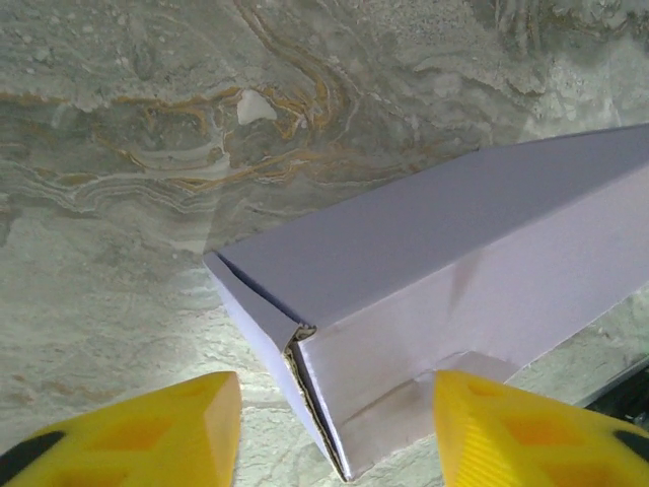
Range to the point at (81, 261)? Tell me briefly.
It's roughly 19.0 cm from the lens.
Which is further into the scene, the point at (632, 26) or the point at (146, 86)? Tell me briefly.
The point at (632, 26) is deeper.
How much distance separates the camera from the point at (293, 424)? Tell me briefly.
24.4 cm or so.
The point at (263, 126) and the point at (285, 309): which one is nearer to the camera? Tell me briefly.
The point at (285, 309) is in front.
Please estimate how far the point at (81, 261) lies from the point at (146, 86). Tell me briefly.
9.0 cm or so.
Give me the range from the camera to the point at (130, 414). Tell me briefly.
Around 7.1 cm.
